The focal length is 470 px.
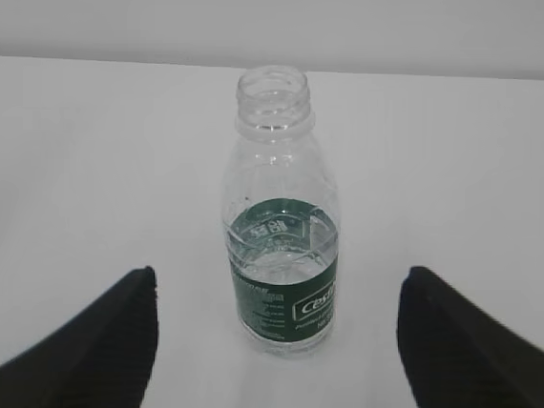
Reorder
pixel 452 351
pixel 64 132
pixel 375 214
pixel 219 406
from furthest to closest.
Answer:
1. pixel 64 132
2. pixel 375 214
3. pixel 219 406
4. pixel 452 351

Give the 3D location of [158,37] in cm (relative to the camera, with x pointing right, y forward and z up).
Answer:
(-13.1, 54.1, 19.3)

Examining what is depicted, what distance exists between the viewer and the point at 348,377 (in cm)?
27.8

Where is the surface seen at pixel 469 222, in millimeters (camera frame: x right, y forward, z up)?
(148, 353, -14)

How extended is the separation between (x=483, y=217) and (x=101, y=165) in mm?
324

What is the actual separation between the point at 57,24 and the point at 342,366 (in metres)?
0.504

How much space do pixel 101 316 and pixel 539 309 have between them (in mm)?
294

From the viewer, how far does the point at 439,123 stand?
0.438m

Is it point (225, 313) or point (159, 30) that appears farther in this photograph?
point (159, 30)

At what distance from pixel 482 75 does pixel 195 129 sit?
31.4cm

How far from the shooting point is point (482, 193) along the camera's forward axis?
1.224ft

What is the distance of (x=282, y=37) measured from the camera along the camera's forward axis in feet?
1.670

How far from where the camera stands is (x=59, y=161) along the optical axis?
0.432 metres

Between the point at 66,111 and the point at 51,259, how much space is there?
199 mm

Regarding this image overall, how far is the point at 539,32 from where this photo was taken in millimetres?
451

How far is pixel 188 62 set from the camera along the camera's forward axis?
1.831ft

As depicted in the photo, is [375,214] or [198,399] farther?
[375,214]

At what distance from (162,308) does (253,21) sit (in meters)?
0.328

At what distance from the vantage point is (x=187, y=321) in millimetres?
310

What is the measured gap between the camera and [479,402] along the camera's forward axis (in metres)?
0.080

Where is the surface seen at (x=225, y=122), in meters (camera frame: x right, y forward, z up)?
(-0.046, 0.459, 0.081)

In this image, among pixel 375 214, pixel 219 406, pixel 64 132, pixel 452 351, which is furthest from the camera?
pixel 64 132

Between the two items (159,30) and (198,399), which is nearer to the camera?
(198,399)
